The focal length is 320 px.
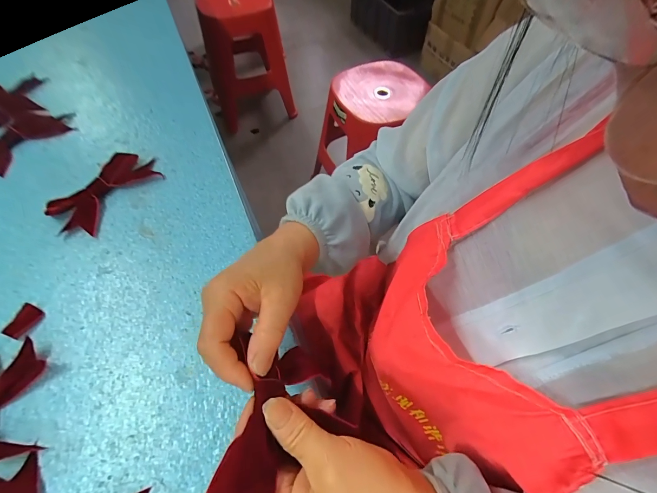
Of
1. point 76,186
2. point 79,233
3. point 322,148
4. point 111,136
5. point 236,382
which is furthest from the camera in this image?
point 322,148

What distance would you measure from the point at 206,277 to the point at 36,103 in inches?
17.27

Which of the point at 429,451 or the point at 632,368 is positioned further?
the point at 429,451

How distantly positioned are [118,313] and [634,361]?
1.359 ft

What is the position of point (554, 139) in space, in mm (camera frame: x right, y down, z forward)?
(138, -65, 192)

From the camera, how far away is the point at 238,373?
0.208 meters

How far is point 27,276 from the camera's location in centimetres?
35.4

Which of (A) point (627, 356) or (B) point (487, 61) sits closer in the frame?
(A) point (627, 356)

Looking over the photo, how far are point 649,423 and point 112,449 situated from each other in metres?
0.370

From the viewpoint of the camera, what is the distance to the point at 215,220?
40.3 centimetres

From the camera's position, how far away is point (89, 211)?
39.6 centimetres

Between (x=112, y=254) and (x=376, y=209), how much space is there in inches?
12.26

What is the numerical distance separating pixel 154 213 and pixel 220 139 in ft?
0.511

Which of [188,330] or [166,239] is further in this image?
[166,239]

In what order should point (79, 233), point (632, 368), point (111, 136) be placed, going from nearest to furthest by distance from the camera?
point (632, 368) → point (79, 233) → point (111, 136)

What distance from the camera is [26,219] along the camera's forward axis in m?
0.392

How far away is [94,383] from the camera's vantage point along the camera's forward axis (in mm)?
301

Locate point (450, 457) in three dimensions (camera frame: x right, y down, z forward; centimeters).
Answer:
(8.9, 15.4, 23.1)

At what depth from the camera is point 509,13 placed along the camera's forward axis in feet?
4.177

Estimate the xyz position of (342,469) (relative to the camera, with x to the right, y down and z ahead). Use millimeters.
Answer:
(8, 128, 181)

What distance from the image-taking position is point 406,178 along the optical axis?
339 mm

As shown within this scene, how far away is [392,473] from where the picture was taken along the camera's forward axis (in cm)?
19.4

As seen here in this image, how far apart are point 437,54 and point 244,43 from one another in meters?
0.946
